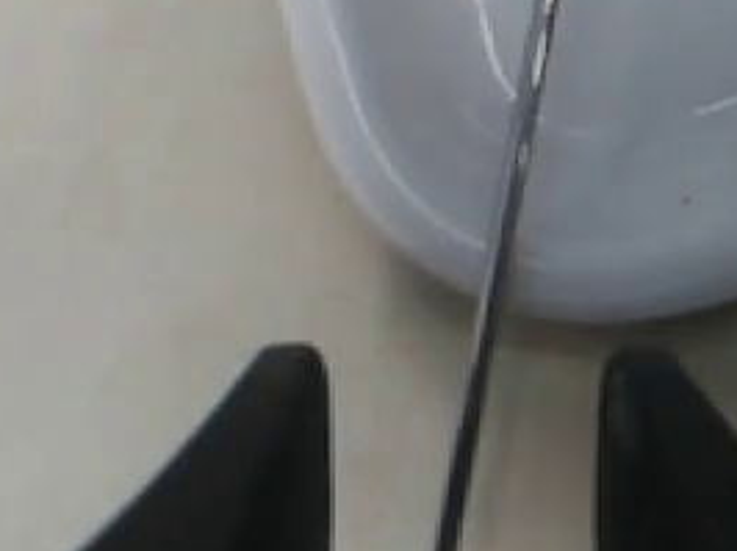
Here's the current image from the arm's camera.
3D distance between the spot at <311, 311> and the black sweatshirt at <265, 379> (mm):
No black sweatshirt in this image.
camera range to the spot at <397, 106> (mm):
144
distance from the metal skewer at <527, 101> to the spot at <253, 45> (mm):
33
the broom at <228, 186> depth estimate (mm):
Not in the image.
